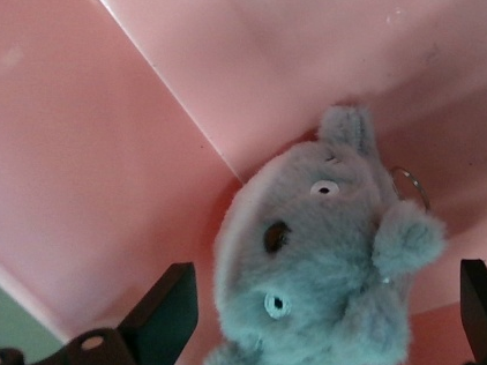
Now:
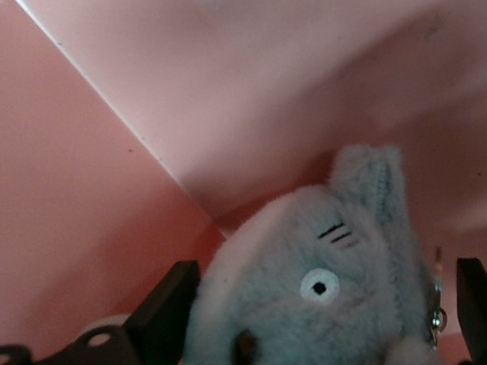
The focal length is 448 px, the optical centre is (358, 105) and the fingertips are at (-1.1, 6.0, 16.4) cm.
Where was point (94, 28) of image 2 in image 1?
[178, 50]
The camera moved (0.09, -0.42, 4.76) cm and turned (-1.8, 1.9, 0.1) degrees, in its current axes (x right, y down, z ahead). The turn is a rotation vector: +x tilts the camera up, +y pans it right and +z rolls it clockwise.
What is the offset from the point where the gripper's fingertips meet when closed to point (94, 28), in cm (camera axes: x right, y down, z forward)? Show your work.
In image 1: (178, 50)
Lens distortion: small
With the camera's turn undone = (178, 50) rotated by (1.8, -1.9, -0.1) degrees = (160, 35)
Shift in x = 160 - 94 = 66 px
Pixels from centre = 160 - 358 = -198 px
Depth = (focal length * move right - pixels from centre * move ahead) / shift = (448 * 0.09 - (-198) * 4.76) / 66 = (40.32 - (-942.48)) / 66 = 982.8 / 66 = 14.9 cm
Right of the camera = (x - centre x) * depth / focal length = (94 - 358) * 14.9 / 448 = -8.8 cm
Down from the camera = (y - centre y) * depth / focal length = (28 - 105) * 14.9 / 448 = -2.6 cm
From the fingertips = (right, down, depth) - fingertips = (-8.8, -2.6, 14.9) - (-1.1, 6.0, 16.4) = (-7.7, -8.6, -1.5) cm
Would closing now pinch that exact spot? no
